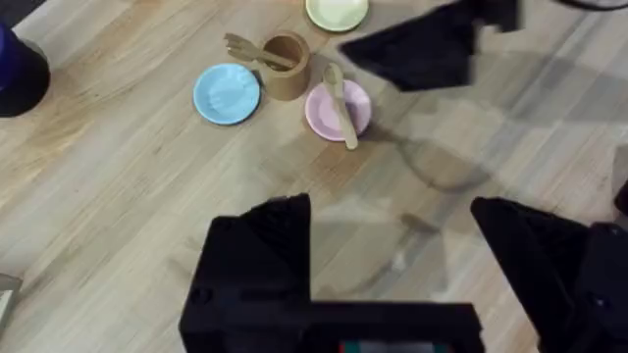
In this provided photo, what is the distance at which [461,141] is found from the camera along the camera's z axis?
1.407ft

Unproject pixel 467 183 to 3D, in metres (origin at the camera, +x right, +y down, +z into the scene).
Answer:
(0.183, 0.004, 0.418)

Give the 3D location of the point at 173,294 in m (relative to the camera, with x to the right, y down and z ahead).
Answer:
(-0.150, 0.125, 0.390)

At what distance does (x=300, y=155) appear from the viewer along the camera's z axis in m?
0.425

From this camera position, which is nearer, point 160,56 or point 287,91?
point 287,91

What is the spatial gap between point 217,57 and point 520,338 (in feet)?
1.566

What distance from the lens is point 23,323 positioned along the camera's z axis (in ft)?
1.258

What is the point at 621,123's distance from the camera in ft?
1.428

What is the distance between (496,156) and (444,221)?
10.3 cm

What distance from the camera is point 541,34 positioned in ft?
1.514

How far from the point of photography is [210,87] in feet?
1.438

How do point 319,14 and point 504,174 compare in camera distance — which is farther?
point 319,14

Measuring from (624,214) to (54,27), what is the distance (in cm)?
73.2

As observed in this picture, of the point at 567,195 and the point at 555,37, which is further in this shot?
the point at 555,37

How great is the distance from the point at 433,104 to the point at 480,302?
0.234m

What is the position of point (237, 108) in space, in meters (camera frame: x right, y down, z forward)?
(-0.089, -0.087, 0.432)

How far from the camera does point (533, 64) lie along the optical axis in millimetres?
452

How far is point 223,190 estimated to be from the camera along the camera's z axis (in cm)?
41.5

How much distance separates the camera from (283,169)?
1.382 feet

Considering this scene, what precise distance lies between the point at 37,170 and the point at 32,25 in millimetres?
197

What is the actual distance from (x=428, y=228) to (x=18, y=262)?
18.13 inches
